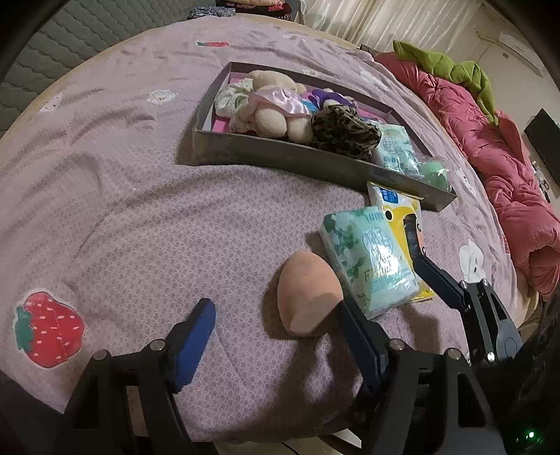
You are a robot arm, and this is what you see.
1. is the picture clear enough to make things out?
yes, it's fairly sharp
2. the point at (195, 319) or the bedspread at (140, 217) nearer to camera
The point at (195, 319) is nearer.
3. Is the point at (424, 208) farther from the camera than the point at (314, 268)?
yes
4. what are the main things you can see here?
a dark bin of mixed items, packets, a rounded tan object, bedding, black gripper fingers
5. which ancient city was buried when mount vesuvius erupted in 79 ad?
pompeii was buried by the eruption, along with nearby herculaneum.
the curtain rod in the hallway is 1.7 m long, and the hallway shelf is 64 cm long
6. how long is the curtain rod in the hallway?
1.7 m
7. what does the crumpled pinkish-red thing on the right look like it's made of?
soft fabric
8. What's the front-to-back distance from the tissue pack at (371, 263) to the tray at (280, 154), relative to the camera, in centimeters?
by 2.2 cm
